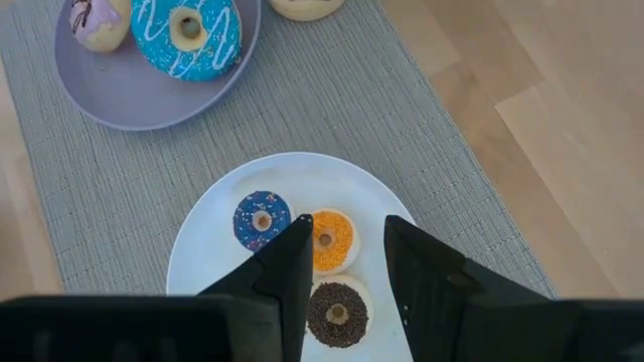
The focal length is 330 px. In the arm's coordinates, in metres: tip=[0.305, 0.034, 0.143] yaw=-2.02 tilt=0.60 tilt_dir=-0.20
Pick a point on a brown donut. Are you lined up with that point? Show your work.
Brown donut: at (337, 314)
Spot straight below the gripper: (365, 247)
Error right in the image ≈ -0.019 m
Error up in the image ≈ -0.045 m
Image right, in the arm's axes = (cos(yaw), sin(yaw)) = (cos(-2.02), sin(-2.02)) = (-0.434, -0.901)
Image up, in the arm's axes = (-sin(yaw), cos(yaw)) = (0.901, -0.434)
Move = error right × image right + error up × image up = -0.019 × (-0.434, -0.901) + (-0.045) × (0.901, -0.434) = (-0.032, 0.037) m
Goal = tip + move = (0.305, 0.034) + (-0.032, 0.037) = (0.273, 0.071) m
Length of the move = √((-0.032)² + 0.037²) = 0.049 m
Lined up (within 0.02 m)? 0.049 ≥ 0.02, so no
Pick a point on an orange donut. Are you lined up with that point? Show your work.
Orange donut: at (332, 239)
Spot straight below the gripper: (365, 247)
Error right in the image ≈ -0.023 m
Error up in the image ≈ 0.006 m
Image right, in the arm's axes = (cos(yaw), sin(yaw)) = (cos(-2.02), sin(-2.02)) = (-0.434, -0.901)
Image up, in the arm's axes = (-sin(yaw), cos(yaw)) = (0.901, -0.434)
Move = error right × image right + error up × image up = -0.023 × (-0.434, -0.901) + 0.006 × (0.901, -0.434) = (0.015, 0.018) m
Goal = tip + move = (0.305, 0.034) + (0.015, 0.018) = (0.320, 0.052) m
Length of the move = √(0.015² + 0.018²) = 0.023 m
Lined up (within 0.02 m)? 0.023 ≥ 0.02, so no
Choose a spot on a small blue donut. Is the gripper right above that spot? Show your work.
Small blue donut: at (263, 218)
Spot straight below the gripper: (365, 247)
Error right in the image ≈ -0.077 m
Error up in the image ≈ 0.022 m
Image right, in the arm's axes = (cos(yaw), sin(yaw)) = (cos(-2.02), sin(-2.02)) = (-0.434, -0.901)
Image up, in the arm's axes = (-sin(yaw), cos(yaw)) = (0.901, -0.434)
Move = error right × image right + error up × image up = -0.077 × (-0.434, -0.901) + 0.022 × (0.901, -0.434) = (0.053, 0.060) m
Goal = tip + move = (0.305, 0.034) + (0.053, 0.060) = (0.358, 0.094) m
Length of the move = √(0.053² + 0.060²) = 0.080 m
Lined up (within 0.02 m)? 0.080 ≥ 0.02, so no
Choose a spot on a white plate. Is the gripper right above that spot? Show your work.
White plate: at (201, 250)
Spot straight below the gripper: (365, 247)
Error right in the image ≈ -0.131 m
Error up in the image ≈ -0.003 m
Image right, in the arm's axes = (cos(yaw), sin(yaw)) = (cos(-2.02), sin(-2.02)) = (-0.434, -0.901)
Image up, in the arm's axes = (-sin(yaw), cos(yaw)) = (0.901, -0.434)
Move = error right × image right + error up × image up = -0.131 × (-0.434, -0.901) + (-0.003) × (0.901, -0.434) = (0.054, 0.119) m
Goal = tip + move = (0.305, 0.034) + (0.054, 0.119) = (0.359, 0.153) m
Length of the move = √(0.054² + 0.119²) = 0.131 m
Lined up (within 0.02 m)? 0.131 ≥ 0.02, so no
